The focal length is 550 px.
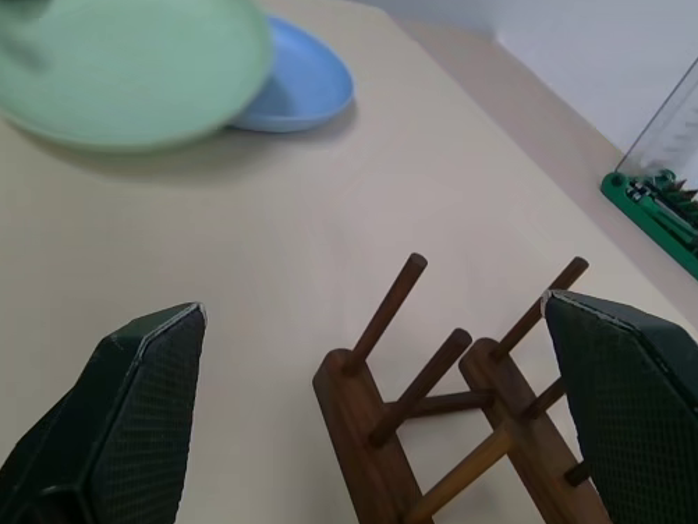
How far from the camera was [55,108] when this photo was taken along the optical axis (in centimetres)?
33.2

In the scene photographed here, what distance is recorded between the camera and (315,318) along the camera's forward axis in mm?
300

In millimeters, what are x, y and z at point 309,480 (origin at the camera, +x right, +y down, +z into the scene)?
(-17, 96, 235)

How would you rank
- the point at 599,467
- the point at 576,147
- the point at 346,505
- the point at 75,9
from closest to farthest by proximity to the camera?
the point at 599,467
the point at 346,505
the point at 75,9
the point at 576,147

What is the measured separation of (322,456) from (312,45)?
387 millimetres

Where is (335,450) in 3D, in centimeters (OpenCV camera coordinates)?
(-0.6, 8.7, 24.9)

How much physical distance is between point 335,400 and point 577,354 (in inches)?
6.86

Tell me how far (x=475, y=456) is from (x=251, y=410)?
0.113 m

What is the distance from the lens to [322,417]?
0.855 feet

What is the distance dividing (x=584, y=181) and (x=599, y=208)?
44mm

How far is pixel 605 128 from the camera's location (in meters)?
0.709

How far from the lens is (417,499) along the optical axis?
8.94 inches

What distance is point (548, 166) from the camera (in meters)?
0.577

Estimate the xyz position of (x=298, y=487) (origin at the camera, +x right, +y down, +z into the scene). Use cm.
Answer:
(-2.2, 9.7, 23.1)

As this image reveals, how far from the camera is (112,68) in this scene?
0.375 metres

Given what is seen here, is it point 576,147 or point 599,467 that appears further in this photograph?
point 576,147

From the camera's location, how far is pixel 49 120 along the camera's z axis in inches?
12.70

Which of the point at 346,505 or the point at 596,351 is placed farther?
the point at 346,505

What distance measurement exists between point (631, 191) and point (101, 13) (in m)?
0.513

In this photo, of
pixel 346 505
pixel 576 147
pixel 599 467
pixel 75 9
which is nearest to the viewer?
pixel 599 467

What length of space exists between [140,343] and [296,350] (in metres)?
0.211

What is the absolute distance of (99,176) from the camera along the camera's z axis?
0.313m

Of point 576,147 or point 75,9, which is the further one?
point 576,147
